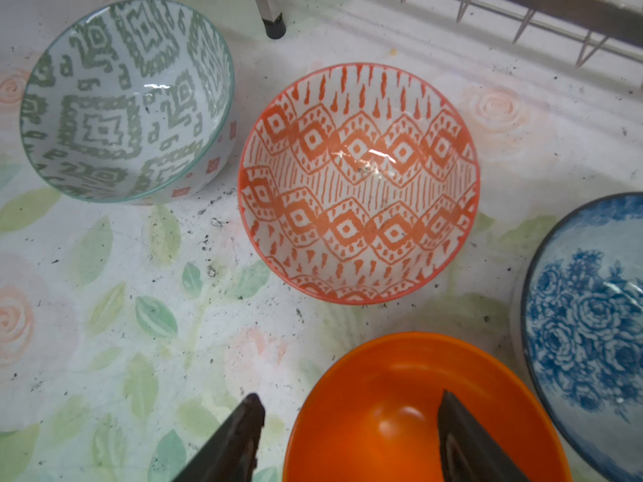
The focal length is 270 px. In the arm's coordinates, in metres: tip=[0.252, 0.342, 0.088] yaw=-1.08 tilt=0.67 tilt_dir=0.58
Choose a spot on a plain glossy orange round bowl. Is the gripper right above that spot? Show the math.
Plain glossy orange round bowl: at (366, 425)
Where the gripper would land: (351, 384)
Error right in the picture ≈ 0.007 m
Error up in the picture ≈ -0.024 m
Picture right, in the arm's axes = (cos(yaw), sin(yaw)) = (cos(-1.08), sin(-1.08)) = (0.471, -0.882)
Picture up, in the arm's axes = (-sin(yaw), cos(yaw)) = (0.882, 0.471)
Move = error right × picture right + error up × picture up = 0.007 × (0.471, -0.882) + (-0.024) × (0.882, 0.471) = (-0.018, -0.017) m
New position = tip + move = (0.252, 0.342) + (-0.018, -0.017) = (0.234, 0.325) m
Length of the move = √((-0.018)² + (-0.017)²) = 0.025 m
Lined up (within 0.02 m)? 0.025 ≥ 0.02, so no
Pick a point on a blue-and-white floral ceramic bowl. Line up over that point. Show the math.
Blue-and-white floral ceramic bowl: at (635, 326)
Where the gripper would land: (351, 384)
Error right in the picture ≈ 0.163 m
Error up in the picture ≈ 0.022 m
Picture right, in the arm's axes = (cos(yaw), sin(yaw)) = (cos(-1.08), sin(-1.08)) = (0.471, -0.882)
Picture up, in the arm's axes = (-sin(yaw), cos(yaw)) = (0.882, 0.471)
Move = error right × picture right + error up × picture up = 0.163 × (0.471, -0.882) + 0.022 × (0.882, 0.471) = (0.096, -0.133) m
New position = tip + move = (0.252, 0.342) + (0.096, -0.133) = (0.348, 0.209) m
Length of the move = √(0.096² + (-0.133)²) = 0.164 m
Lined up before the move (within 0.02 m)? 0.164 ≥ 0.02, so no
